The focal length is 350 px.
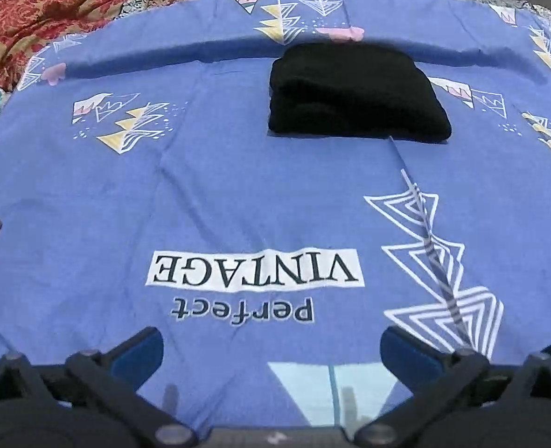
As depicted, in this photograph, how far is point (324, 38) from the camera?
52.7cm

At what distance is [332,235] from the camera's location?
0.278 m

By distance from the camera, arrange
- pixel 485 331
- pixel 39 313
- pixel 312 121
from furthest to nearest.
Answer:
pixel 312 121 → pixel 39 313 → pixel 485 331

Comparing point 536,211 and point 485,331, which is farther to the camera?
point 536,211

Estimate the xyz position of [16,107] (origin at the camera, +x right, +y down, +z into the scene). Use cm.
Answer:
(-54.3, -25.9, 55.3)

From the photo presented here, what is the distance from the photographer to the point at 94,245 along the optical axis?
0.915 feet

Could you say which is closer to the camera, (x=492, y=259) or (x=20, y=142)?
(x=492, y=259)

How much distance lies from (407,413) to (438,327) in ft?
0.558

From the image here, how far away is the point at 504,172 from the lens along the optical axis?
326mm

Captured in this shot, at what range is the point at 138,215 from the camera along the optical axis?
302mm

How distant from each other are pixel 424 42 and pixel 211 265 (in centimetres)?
54.9

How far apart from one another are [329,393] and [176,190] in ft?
0.743

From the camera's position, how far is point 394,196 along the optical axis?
0.306 m

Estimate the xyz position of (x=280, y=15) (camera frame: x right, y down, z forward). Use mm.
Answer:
(8, -390, 564)

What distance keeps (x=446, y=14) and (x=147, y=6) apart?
641 millimetres

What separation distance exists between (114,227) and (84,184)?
0.092 metres

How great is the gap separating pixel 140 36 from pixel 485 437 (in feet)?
2.477

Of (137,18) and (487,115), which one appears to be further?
(137,18)

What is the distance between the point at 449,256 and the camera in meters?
0.234

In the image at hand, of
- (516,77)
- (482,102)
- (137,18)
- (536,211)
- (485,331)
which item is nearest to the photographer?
(485,331)

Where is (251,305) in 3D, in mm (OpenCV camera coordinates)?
(-17, 57, 236)

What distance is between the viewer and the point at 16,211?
1.056ft

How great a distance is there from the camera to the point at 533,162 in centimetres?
33.8
